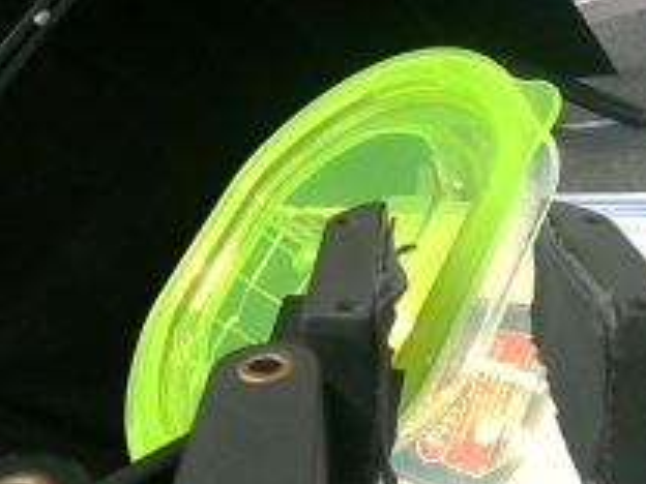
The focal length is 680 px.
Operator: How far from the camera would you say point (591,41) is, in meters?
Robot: Approx. 1.35 metres
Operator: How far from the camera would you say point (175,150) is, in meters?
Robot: Approx. 1.25 metres
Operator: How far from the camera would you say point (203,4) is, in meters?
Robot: Approx. 1.24 metres
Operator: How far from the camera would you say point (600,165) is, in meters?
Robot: Approx. 1.46 metres
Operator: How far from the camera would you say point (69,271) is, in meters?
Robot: Approx. 1.19 metres
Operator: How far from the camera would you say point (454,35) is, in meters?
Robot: Approx. 1.44 metres
